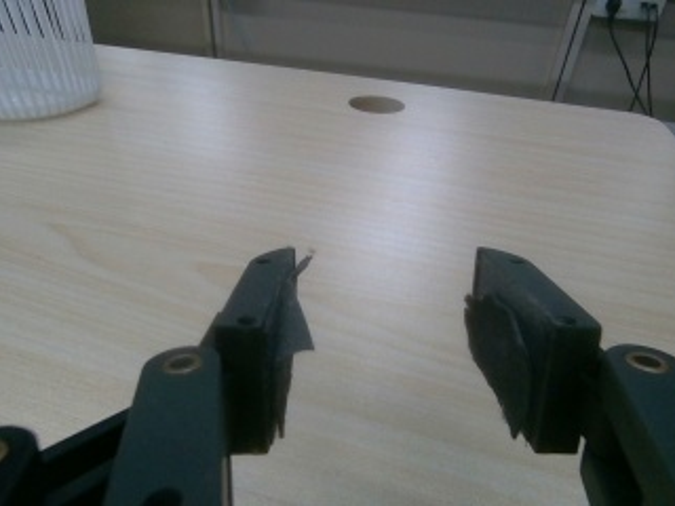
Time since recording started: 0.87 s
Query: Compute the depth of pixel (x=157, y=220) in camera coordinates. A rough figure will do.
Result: 0.28 metres
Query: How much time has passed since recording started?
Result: 0.87 s
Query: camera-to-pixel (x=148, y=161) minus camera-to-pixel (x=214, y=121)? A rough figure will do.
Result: -0.07 metres
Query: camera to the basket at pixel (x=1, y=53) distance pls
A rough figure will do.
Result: 0.38 metres
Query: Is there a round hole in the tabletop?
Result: Yes, there is.
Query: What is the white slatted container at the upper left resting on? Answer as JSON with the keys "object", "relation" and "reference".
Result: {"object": "white slatted container", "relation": "on", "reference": "light wood-grain table"}
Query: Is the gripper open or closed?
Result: It is open.
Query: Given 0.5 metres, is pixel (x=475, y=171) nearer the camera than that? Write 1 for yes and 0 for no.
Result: 1
